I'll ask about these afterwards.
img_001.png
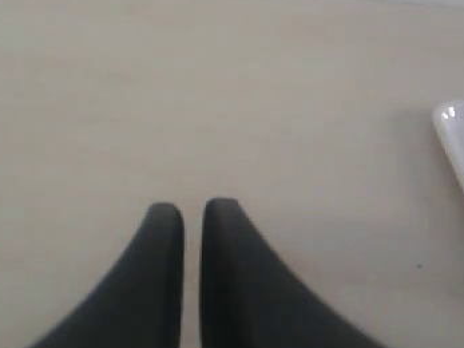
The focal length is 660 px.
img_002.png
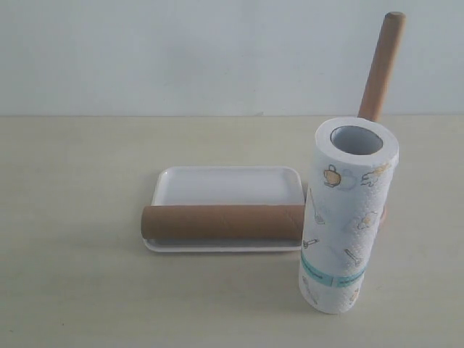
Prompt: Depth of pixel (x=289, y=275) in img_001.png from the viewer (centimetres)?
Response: 9.0

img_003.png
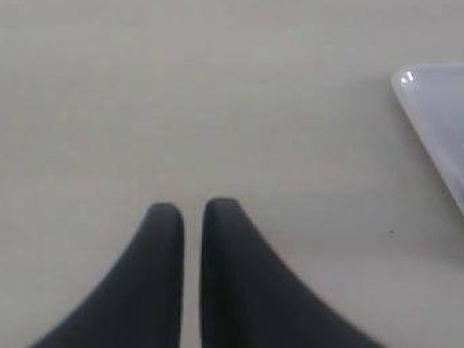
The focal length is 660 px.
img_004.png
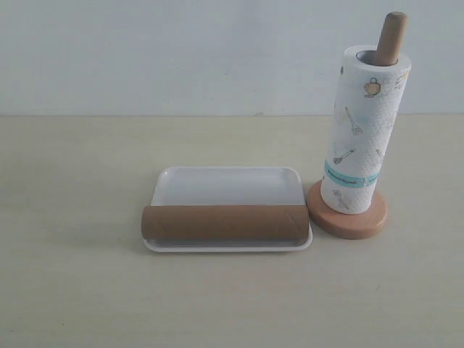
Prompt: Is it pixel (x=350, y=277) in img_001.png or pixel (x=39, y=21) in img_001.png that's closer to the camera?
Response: pixel (x=350, y=277) in img_001.png

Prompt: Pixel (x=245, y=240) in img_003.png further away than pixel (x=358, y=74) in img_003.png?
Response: nope

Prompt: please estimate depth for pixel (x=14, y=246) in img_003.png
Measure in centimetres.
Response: 36.7

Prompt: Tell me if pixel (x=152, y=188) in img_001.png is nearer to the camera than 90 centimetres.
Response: yep

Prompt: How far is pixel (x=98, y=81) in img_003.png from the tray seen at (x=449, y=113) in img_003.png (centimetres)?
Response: 26.1

